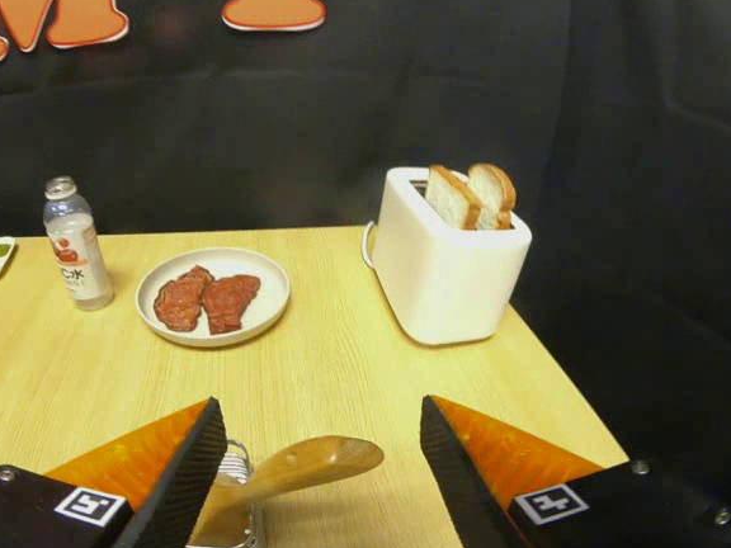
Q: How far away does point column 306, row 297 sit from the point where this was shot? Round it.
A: 55 centimetres
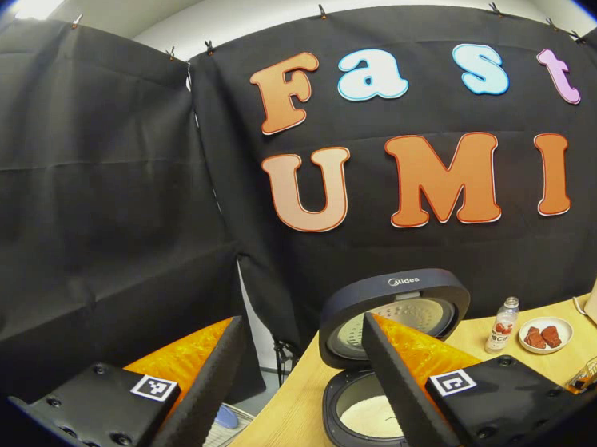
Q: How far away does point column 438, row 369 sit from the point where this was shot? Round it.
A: 8 centimetres
